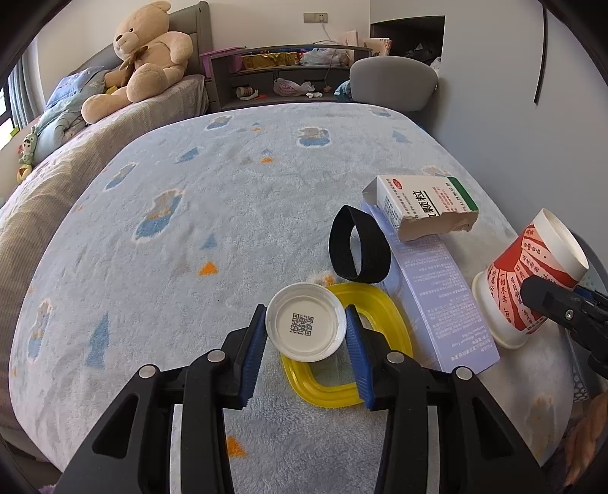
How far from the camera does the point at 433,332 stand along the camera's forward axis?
0.106 metres

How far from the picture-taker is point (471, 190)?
243 mm

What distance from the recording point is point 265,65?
1.158 meters

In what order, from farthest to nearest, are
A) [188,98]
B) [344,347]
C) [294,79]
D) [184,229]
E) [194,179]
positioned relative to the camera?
[294,79]
[188,98]
[194,179]
[184,229]
[344,347]

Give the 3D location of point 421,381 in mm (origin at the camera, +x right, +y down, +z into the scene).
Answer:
(38, 40, 62)

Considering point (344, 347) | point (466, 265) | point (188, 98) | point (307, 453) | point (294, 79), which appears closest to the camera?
point (307, 453)

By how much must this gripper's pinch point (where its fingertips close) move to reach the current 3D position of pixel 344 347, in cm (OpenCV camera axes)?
(2.4, 1.9, 0.5)

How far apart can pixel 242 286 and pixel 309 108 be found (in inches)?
17.41

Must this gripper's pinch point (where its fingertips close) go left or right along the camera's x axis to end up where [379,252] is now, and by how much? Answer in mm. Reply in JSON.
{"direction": "right", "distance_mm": 44}

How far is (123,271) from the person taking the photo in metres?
0.174

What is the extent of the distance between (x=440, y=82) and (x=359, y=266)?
0.959m

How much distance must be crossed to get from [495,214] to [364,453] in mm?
288

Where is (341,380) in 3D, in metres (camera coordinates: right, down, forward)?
(0.021, 0.071, 0.123)

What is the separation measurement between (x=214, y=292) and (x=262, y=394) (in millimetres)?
81

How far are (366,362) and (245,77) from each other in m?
1.575

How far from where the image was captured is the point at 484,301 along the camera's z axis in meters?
0.115

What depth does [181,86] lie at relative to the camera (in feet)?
2.739

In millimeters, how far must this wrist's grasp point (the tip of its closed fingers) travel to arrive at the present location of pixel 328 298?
22

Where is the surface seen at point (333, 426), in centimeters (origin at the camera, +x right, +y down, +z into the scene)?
(1.5, 9.3, 10.5)

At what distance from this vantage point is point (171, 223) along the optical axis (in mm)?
211

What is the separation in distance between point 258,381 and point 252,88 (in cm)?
153.3

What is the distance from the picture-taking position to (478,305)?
119 mm

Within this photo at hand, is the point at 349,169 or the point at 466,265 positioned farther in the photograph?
the point at 349,169

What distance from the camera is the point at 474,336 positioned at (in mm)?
101

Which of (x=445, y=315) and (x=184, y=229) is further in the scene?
(x=184, y=229)

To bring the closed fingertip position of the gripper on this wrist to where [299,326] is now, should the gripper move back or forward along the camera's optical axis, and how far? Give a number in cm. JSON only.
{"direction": "back", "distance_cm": 1.9}

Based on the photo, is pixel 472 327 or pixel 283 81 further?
pixel 283 81
